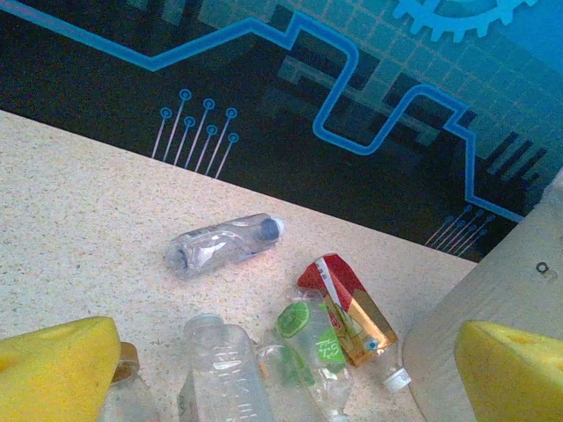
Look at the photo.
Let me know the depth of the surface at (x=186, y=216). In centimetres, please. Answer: 50.0
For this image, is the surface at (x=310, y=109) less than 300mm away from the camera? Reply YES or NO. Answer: NO
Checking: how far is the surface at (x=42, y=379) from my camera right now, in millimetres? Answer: 66
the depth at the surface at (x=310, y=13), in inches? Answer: 18.3
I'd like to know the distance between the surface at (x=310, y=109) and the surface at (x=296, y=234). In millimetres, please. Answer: 209
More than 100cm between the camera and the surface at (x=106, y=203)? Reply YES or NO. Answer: NO
